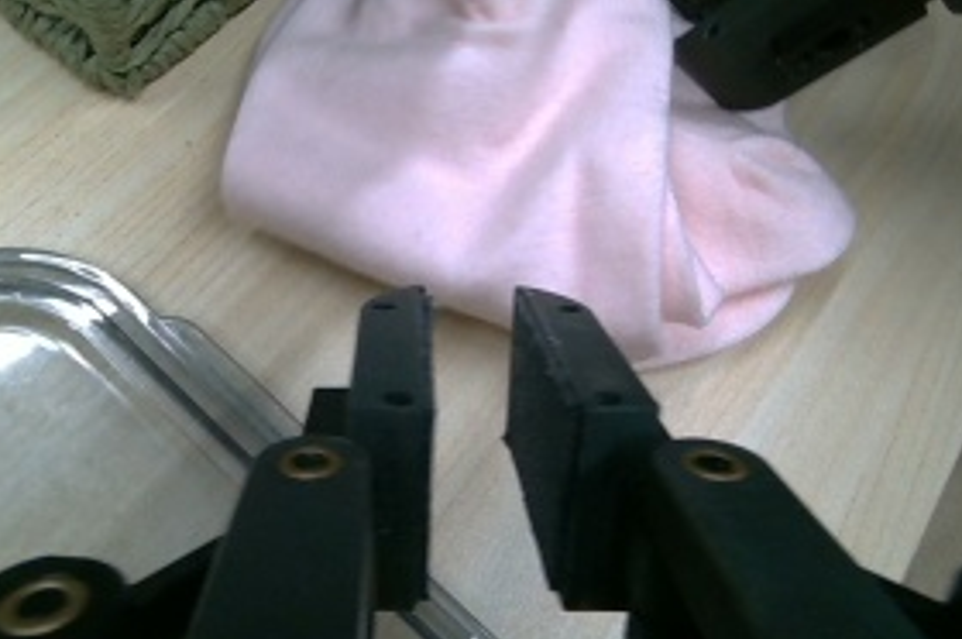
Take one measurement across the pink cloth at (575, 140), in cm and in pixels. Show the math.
Physical size ≈ 12.3 cm
Opposite edges: (266, 38), (850, 232)
Apparent size = sqrt((850 - 266)^2 + (232 - 38)^2) = 615 px
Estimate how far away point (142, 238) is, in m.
0.140
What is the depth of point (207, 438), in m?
0.128
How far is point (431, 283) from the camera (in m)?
0.129
